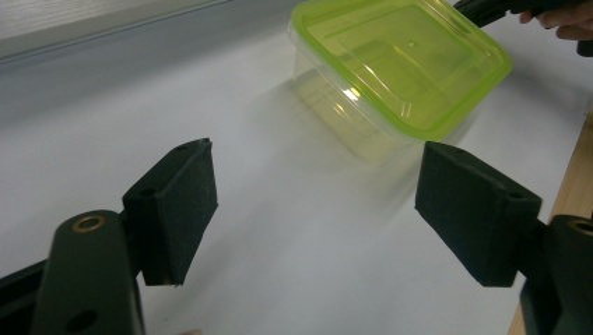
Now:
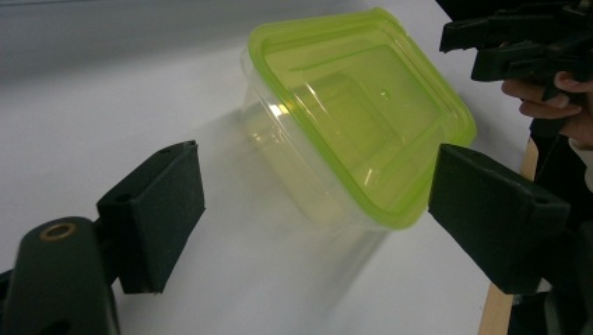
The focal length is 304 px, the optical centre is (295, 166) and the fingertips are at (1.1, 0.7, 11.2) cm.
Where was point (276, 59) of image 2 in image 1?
[317, 29]
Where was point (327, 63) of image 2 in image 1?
[360, 27]
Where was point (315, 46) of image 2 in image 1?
[348, 15]
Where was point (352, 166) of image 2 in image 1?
[394, 106]
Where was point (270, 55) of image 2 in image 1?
[312, 26]
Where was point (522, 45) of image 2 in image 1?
out of view
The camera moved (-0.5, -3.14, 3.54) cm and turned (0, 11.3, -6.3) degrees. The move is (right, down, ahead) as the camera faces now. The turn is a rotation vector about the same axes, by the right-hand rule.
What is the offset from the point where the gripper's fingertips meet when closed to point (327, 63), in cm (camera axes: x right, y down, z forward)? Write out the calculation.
In image 1: (360, 27)
Lens distortion: small
Without the rotation = (360, 27) rotated by (0, -11.3, 6.3) degrees = (314, 35)
Disparity in y = 35 - 63 = -28 px
Pixels from centre = 35 - 166 = -131 px
Depth = (focal length * move down - pixels from centre * move ahead) / disparity = (304 * (-3.14) - (-131) * 3.54) / (-28) = (-954.56 - (-463.74)) / (-28) = -490.82 / (-28) = 17.5 cm
Right of the camera = (x - centre x) * depth / focal length = (327 - 295) * 17.5 / 304 = 1.8 cm
Down from the camera = (y - centre y) * depth / focal length = (63 - 166) * 17.5 / 304 = -5.9 cm
From the fingertips = (right, down, depth) - fingertips = (1.8, -5.9, 17.5) - (1.1, 0.7, 11.2) = (0.7, -6.6, 6.3) cm
Between the fingers? no
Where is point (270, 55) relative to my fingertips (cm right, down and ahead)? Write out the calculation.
In image 1: (312, 26)
Lens distortion: small
Without the rotation = (312, 26) rotated by (0, -11.3, 6.3) degrees = (267, 25)
Disparity in y = 25 - 55 = -30 px
Pixels from centre = 25 - 166 = -141 px
Depth = (focal length * move down - pixels from centre * move ahead) / disparity = (304 * (-3.14) - (-141) * 3.54) / (-30) = (-954.56 - (-499.14)) / (-30) = -455.42 / (-30) = 15.2 cm
Right of the camera = (x - centre x) * depth / focal length = (270 - 295) * 15.2 / 304 = -1.2 cm
Down from the camera = (y - centre y) * depth / focal length = (55 - 166) * 15.2 / 304 = -5.5 cm
From the fingertips = (right, down, depth) - fingertips = (-1.2, -5.5, 15.2) - (1.1, 0.7, 11.2) = (-2.3, -6.2, 4.0) cm
Between the fingers? no
